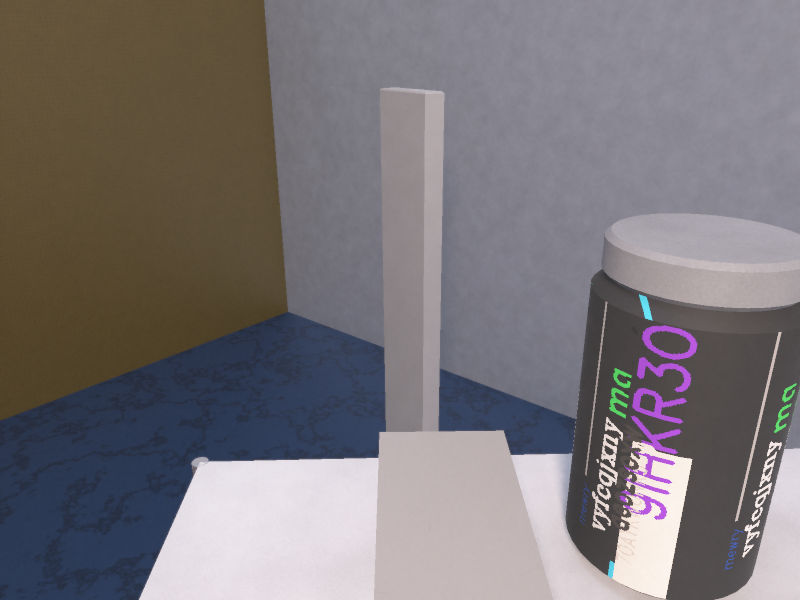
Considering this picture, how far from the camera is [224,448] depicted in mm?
2751

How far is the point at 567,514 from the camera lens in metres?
0.258

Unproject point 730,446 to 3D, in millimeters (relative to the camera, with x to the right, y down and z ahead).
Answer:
(104, 46, 199)

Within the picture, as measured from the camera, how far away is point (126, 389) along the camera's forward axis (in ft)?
10.634

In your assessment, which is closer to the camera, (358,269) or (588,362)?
(588,362)

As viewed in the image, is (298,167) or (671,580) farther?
(298,167)

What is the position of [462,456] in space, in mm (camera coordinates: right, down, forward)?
(23, 57, 230)

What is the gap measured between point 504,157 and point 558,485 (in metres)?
2.643

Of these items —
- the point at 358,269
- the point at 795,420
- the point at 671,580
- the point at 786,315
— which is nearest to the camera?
the point at 786,315

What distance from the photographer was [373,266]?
3.548 meters

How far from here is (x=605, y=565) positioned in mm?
234

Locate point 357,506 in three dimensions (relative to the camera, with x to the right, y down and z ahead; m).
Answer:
(-0.019, 0.091, 0.280)

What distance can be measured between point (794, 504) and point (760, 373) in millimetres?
130

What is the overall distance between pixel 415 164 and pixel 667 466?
1.265m

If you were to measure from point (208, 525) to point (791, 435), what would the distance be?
2613 millimetres

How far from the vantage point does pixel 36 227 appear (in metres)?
2.897

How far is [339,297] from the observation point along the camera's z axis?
12.521 ft

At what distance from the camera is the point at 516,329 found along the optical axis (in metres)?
3.028

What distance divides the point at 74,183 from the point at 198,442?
4.440 ft

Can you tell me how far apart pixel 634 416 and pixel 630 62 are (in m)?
2.454

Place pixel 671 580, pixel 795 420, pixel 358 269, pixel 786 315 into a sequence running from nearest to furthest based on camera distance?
pixel 786 315
pixel 671 580
pixel 795 420
pixel 358 269

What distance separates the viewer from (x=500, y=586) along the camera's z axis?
17.4 centimetres

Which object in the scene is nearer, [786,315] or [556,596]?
[786,315]
